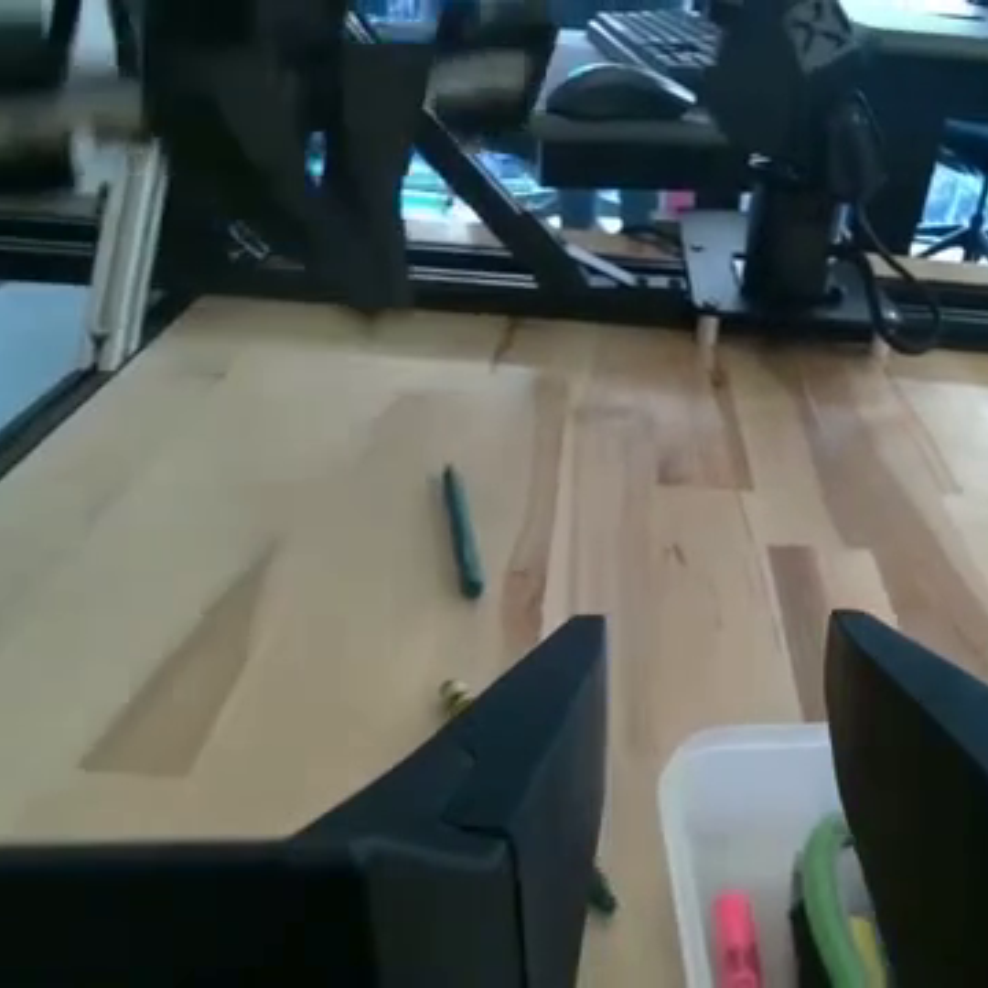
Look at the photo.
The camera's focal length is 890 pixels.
| the dark green crayon located at x=467, y=563 distance along gripper axis (inches) | 8.1 |
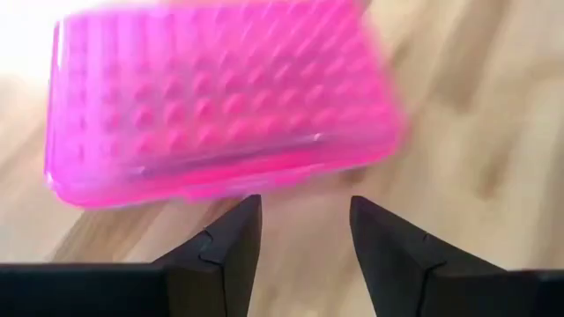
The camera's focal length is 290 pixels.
| the bright pink textured lid located at x=218, y=100 distance along gripper axis (inches) | 2.7 |
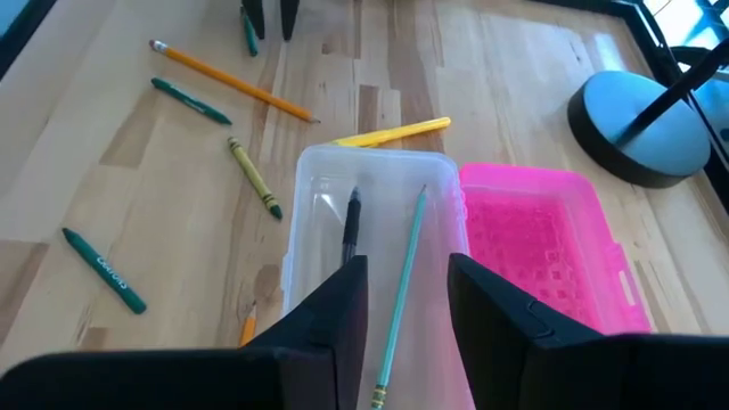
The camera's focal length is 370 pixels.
| the pen located at x=163, y=85 distance along gripper axis (inches) | 10.0 |
